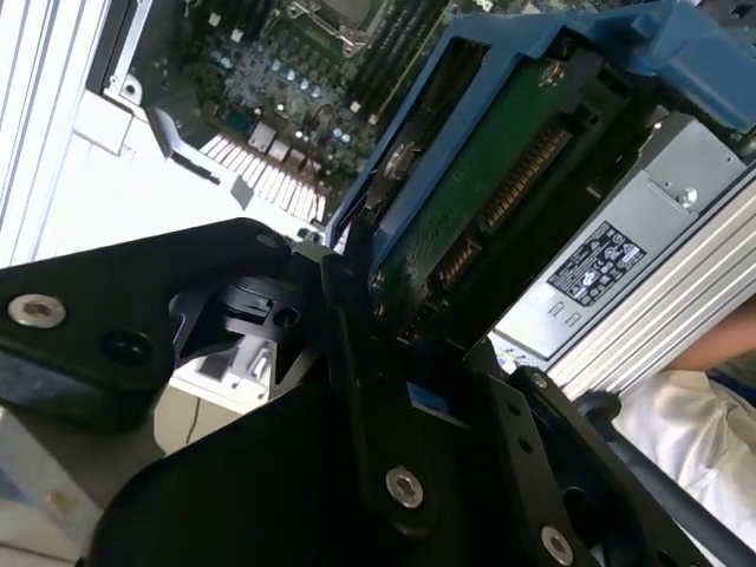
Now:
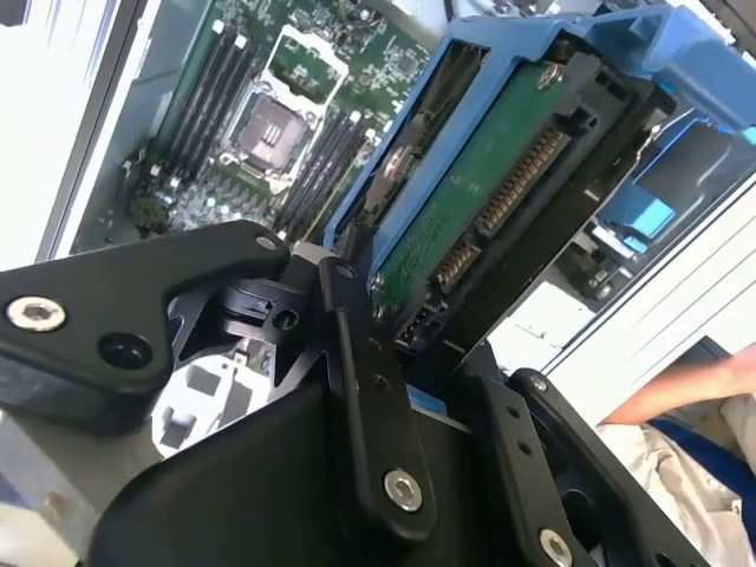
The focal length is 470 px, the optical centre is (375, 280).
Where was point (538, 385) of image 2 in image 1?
on the gripper
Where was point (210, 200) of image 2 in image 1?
[275, 63]
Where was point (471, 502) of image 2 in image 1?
on the gripper
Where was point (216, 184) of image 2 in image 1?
[281, 45]
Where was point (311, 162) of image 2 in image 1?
[391, 18]
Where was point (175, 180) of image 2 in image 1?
[237, 33]
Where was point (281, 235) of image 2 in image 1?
[354, 106]
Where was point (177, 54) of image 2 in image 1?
out of view
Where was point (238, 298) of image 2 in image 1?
moved
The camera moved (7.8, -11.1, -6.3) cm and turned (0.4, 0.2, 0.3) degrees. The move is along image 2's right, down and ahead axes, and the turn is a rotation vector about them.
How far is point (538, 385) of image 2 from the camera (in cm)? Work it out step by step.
In image 1: it moves with the camera, so can't triangulate
Estimated depth ≈ 12.2 cm
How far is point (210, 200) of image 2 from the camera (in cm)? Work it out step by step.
In image 1: (275, 63)
Lens distortion: small
Corrected for the turn = (275, 63) rotated by (-0.4, -0.2, -0.3) degrees = (272, 67)
Shift in y = 67 − 200 = -133 px
Pixels from centre = 67 − 280 = -213 px
Depth = (focal length × move down − pixels from centre × move ahead) / shift = (470 × (-11.1) − (-213) × (-6.3)) / (-133) = (-5217 − 1341.9) / (-133) = -6558.9 / (-133) = 49.3 cm
